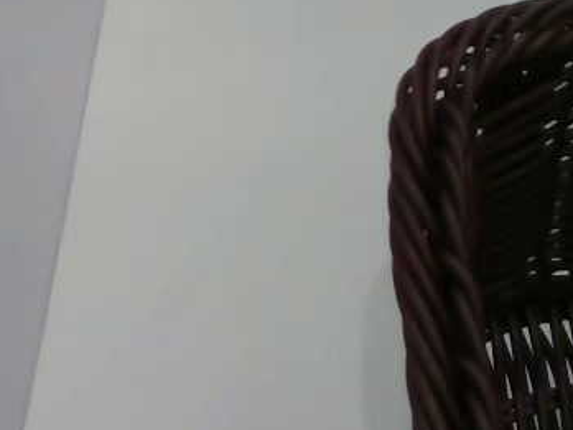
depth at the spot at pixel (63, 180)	51.0cm
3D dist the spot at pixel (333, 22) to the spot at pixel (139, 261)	16.7cm
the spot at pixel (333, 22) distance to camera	53.7cm
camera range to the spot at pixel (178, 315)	46.5cm
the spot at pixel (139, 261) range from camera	48.5cm
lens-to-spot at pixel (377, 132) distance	49.7cm
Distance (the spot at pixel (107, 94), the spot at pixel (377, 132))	15.2cm
